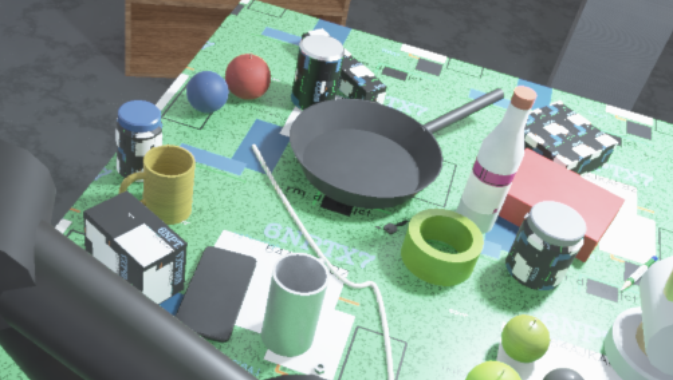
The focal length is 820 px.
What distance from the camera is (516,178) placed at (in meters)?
1.260

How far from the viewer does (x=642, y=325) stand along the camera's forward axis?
3.384ft

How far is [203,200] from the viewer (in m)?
1.165

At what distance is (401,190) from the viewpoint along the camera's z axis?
49.40 inches

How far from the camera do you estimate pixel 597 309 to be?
114.0cm

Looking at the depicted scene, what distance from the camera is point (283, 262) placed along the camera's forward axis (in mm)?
953

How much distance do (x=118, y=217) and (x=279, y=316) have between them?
0.234 m

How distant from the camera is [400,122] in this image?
134.3cm

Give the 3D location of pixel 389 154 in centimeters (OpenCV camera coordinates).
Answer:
(8.5, -5.7, 131.8)

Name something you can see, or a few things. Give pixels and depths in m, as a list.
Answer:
- mug (166,189): 1.072 m
- phone (216,293): 1.026 m
- box (137,245): 0.957 m

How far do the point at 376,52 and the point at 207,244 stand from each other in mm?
616

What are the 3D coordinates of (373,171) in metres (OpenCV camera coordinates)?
(0.057, -0.028, 1.277)

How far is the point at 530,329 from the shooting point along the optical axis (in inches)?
39.81

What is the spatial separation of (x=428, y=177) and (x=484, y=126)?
0.229 meters
